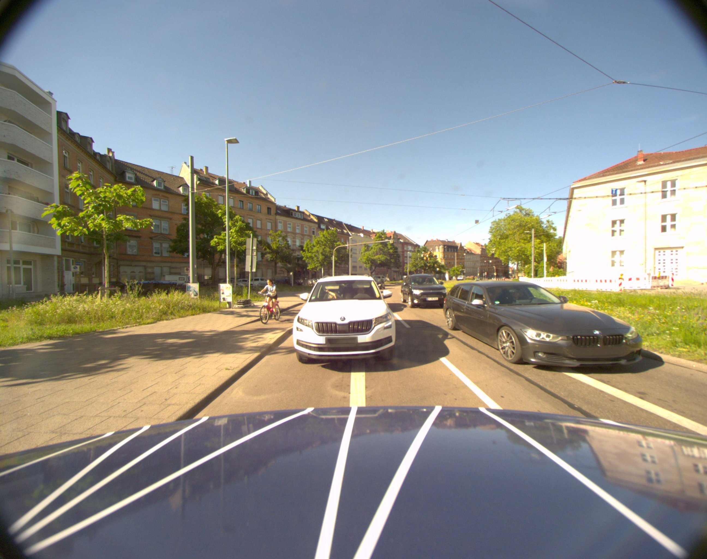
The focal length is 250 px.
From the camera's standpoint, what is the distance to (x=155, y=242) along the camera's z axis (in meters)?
39.1

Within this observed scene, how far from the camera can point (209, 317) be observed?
1032 centimetres

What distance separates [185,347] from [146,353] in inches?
28.0

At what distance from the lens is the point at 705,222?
2456cm

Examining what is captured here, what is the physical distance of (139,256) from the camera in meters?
37.5

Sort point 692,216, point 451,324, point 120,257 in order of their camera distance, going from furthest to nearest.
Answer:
point 120,257, point 692,216, point 451,324

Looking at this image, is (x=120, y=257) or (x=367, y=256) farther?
(x=367, y=256)

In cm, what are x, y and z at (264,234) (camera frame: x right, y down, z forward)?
(-1967, -1029, 5389)

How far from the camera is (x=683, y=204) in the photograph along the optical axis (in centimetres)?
2537

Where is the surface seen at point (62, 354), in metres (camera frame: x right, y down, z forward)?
(-6.11, 1.52, 5.18)

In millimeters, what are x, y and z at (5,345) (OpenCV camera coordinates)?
(-8083, 1465, 5734)

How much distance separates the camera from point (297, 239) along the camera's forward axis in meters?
61.3

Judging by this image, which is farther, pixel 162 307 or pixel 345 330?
pixel 162 307

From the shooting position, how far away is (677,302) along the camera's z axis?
8943mm

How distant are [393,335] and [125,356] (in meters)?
5.57

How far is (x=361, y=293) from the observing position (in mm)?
5474

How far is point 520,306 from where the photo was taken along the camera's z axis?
5.91 meters

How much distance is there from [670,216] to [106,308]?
4733 cm

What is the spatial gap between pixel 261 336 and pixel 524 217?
208ft

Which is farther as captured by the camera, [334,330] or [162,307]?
[162,307]

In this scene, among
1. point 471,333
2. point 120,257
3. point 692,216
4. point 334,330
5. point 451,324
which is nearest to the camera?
point 334,330

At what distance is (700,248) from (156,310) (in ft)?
147

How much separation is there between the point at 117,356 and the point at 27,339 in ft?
12.0
